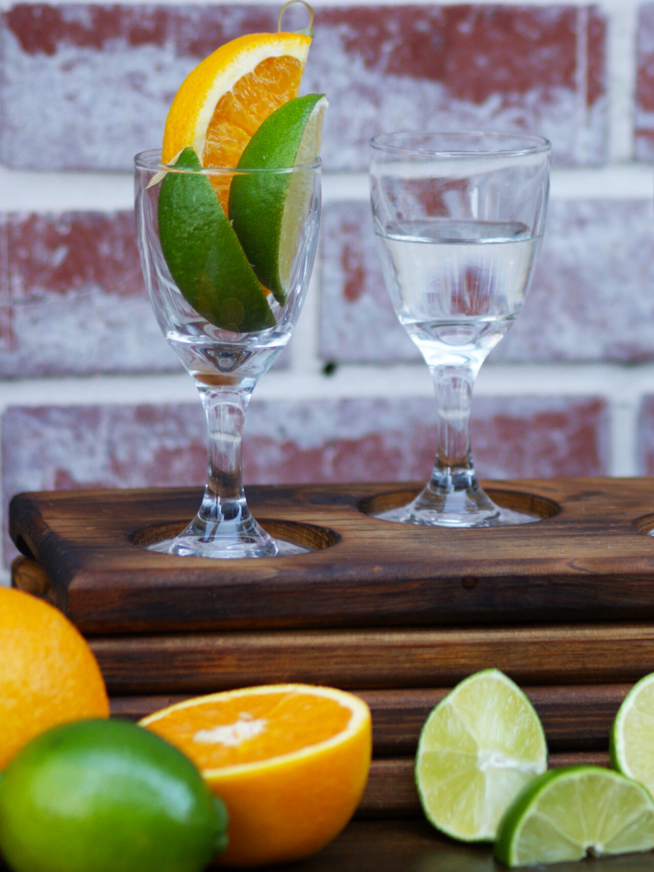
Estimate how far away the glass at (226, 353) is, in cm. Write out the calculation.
Endpoints: (226, 169), (226, 559)
Real size ≈ 11.7 cm
Apparent size = 559 - 169 = 390 px
Focal length ≈ 5420 px
Distance = focal length · real size / apparent size = 5420 · 11.7 / 390 = 162.6 cm
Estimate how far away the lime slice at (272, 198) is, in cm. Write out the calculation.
Endpoints: (320, 93), (278, 302)
Real size ≈ 6.4 cm
Apparent size = √((320 - 278)² + (302 - 93)²) = 213 px
Distance = focal length · real size / apparent size = 5420 · 6.4 / 213 = 162.9 cm
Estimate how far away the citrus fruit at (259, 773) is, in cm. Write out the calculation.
Endpoints: (141, 723), (370, 723)
Real size ≈ 6.7 cm
Apparent size = 370 - 141 = 229 px
Distance = focal length · real size / apparent size = 5420 · 6.7 / 229 = 158.6 cm
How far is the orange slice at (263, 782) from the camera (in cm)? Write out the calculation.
Endpoints: (141, 723), (370, 723)
Real size ≈ 6.7 cm
Apparent size = 370 - 141 = 229 px
Distance = focal length · real size / apparent size = 5420 · 6.7 / 229 = 158.6 cm
